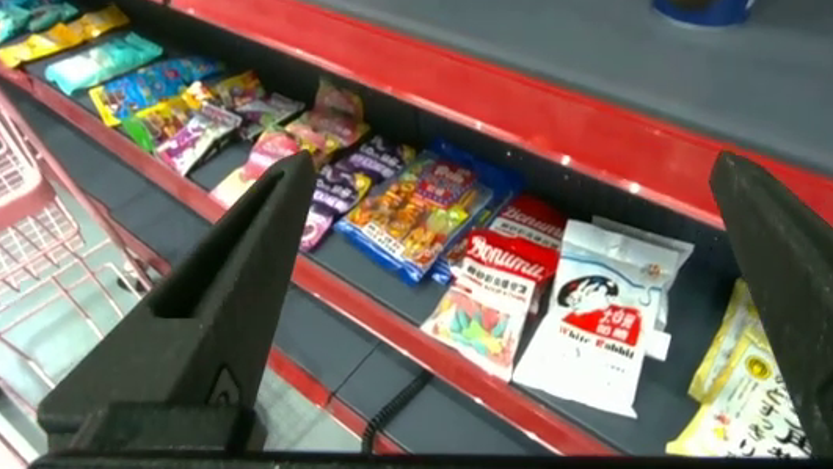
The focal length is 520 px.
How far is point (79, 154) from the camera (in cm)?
152.7
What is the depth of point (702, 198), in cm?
26.8
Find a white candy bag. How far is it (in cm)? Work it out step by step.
Position in the image: (582, 361)
Edge pixels: (576, 401), (632, 239)
Apparent span = √((632 - 576)² + (401 - 239)²) = 171 px
Real span ≈ 21.3 cm
Depth = focal length · real span / apparent span = 520 · 21.3 / 171 = 64.8 cm
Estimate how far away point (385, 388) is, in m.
1.027
